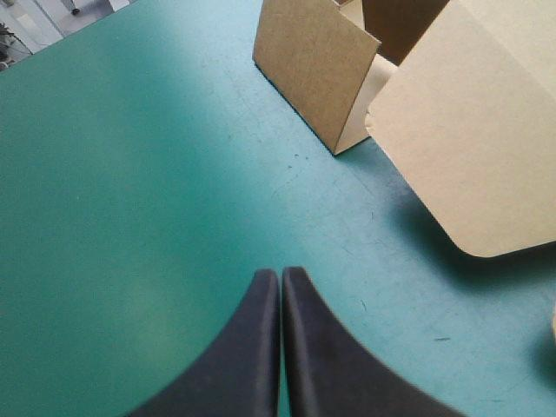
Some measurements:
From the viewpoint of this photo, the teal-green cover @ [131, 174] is 43.9 cm away.
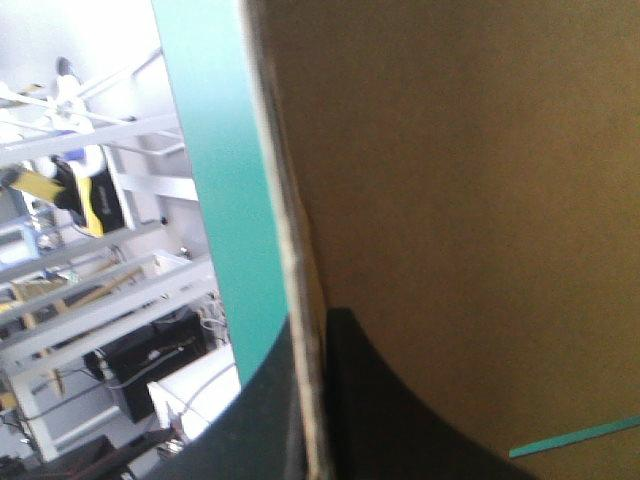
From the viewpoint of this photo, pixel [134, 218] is 290.8 cm away.
